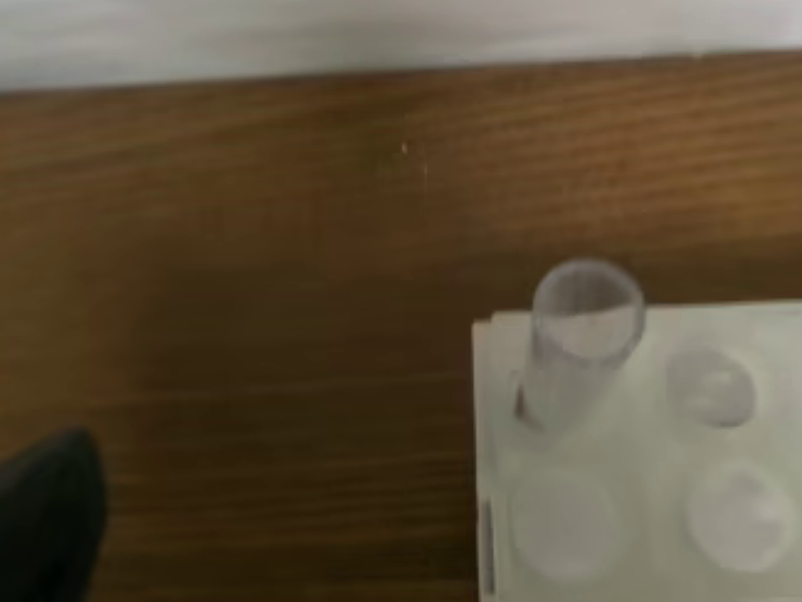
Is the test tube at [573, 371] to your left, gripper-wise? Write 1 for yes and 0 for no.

0

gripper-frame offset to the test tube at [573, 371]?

right 1.9 cm / down 2.8 cm / forward 5.4 cm

